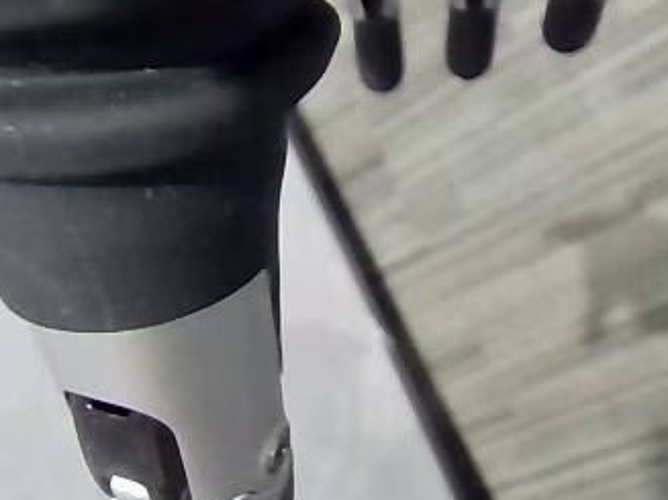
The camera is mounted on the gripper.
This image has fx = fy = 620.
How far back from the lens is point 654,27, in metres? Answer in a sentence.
The camera sees point 654,27 at a depth of 0.497 metres.
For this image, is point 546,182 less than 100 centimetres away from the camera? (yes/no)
Yes
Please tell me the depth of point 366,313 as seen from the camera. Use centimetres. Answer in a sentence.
In this image, the depth of point 366,313 is roughly 63.4 centimetres.
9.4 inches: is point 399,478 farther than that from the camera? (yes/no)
Yes
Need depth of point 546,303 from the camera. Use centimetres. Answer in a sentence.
From the viewpoint of this photo, point 546,303 is 57.8 centimetres away.
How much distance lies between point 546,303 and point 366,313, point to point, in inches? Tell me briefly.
Straight-line distance, point 546,303 to point 366,313: 7.1 inches.
